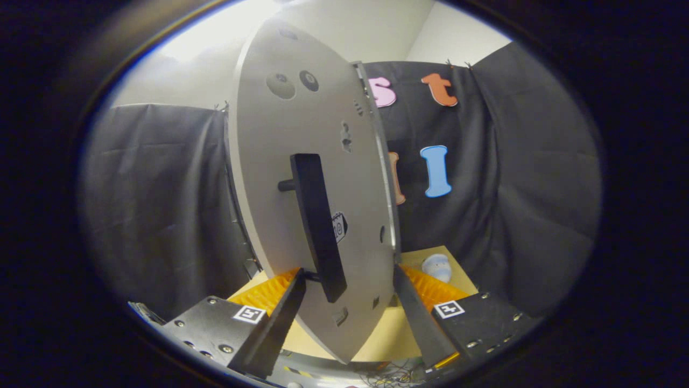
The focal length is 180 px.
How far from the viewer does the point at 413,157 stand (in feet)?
3.062

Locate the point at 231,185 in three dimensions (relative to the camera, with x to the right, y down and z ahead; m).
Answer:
(-0.820, -0.127, 1.030)

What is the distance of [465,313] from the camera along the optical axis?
5.9 cm

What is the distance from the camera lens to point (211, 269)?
88.0 cm

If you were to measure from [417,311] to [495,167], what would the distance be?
3.827ft

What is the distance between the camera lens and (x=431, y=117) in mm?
844

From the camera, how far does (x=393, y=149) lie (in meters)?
0.946

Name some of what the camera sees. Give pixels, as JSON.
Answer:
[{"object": "grey cabinet door", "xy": [301, 161]}, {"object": "tan table", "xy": [387, 339]}]

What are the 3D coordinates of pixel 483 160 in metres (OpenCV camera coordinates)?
(0.811, -0.280, 0.820)

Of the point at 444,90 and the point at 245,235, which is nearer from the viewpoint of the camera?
the point at 444,90

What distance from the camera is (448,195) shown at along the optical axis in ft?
3.064

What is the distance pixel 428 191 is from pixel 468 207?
0.294 m

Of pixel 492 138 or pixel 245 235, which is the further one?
pixel 245 235

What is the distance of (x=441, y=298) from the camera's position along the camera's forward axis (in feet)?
0.284

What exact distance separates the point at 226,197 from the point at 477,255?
1.834 meters

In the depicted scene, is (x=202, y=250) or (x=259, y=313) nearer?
(x=259, y=313)

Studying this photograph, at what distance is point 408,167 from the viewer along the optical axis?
0.956 meters

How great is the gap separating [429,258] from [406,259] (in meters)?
0.249
